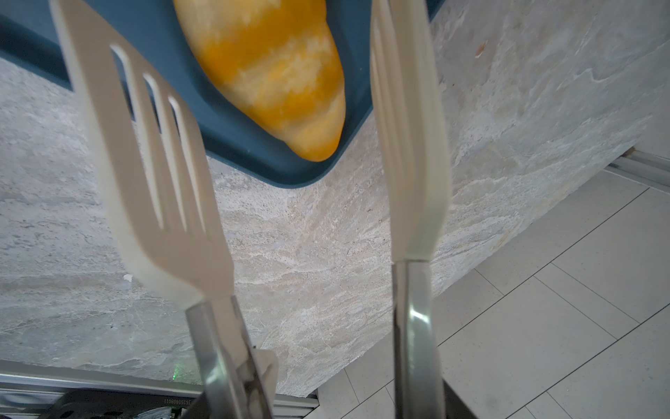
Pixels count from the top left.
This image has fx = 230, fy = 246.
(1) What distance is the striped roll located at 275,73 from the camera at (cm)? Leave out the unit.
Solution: 9.8
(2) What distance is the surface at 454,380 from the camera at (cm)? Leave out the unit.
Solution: 40.9
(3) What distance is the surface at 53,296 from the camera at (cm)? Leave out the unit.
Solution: 15.5
